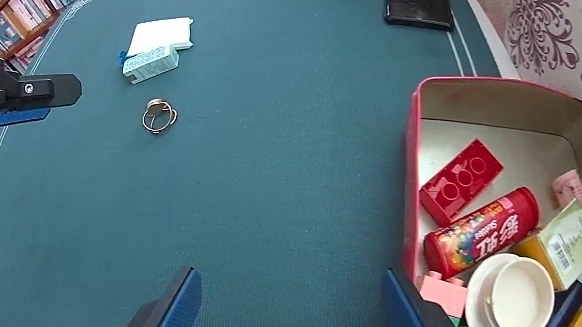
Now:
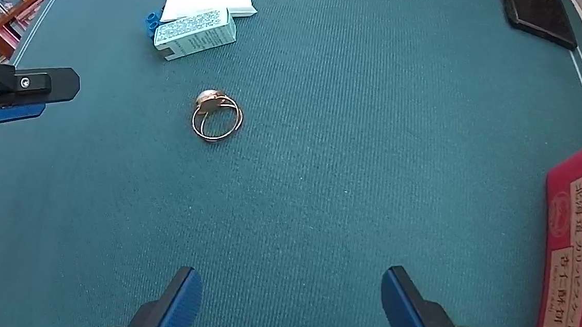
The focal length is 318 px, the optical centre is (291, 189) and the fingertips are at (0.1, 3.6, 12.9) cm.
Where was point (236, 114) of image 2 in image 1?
[172, 113]
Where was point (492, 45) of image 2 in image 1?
[369, 43]
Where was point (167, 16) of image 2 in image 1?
[131, 52]
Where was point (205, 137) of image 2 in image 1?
[152, 130]
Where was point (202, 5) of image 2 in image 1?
[155, 44]
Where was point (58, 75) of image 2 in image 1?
[60, 80]
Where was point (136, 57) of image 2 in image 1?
[111, 82]
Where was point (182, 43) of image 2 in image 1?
[141, 71]
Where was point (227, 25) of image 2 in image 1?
[169, 55]
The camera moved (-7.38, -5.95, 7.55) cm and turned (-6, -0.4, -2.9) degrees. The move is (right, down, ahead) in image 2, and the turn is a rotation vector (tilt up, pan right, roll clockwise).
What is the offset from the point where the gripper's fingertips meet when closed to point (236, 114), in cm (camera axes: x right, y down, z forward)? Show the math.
In image 1: (172, 113)
Lens distortion: too large to triangulate
Depth by eye: about 21.4 cm
Right of the camera: about -3.8 cm
Down from the camera: about -5.2 cm
From the fingertips = (right, down, depth) - fingertips = (-3.8, -5.2, 21.4) - (0.1, 3.6, 12.9) = (-3.9, -8.8, 8.5) cm
Is that point where the fingertips would close? no
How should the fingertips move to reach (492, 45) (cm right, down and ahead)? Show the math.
In image 1: (369, 43)
Lens distortion: too large to triangulate
Depth by eye: about 19.5 cm
Right of the camera: about 15.9 cm
Down from the camera: about -11.4 cm
From the fingertips = (right, down, depth) - fingertips = (15.9, -11.4, 19.5) - (0.1, 3.6, 12.9) = (15.8, -15.0, 6.6) cm
Is that point where the fingertips would close? no
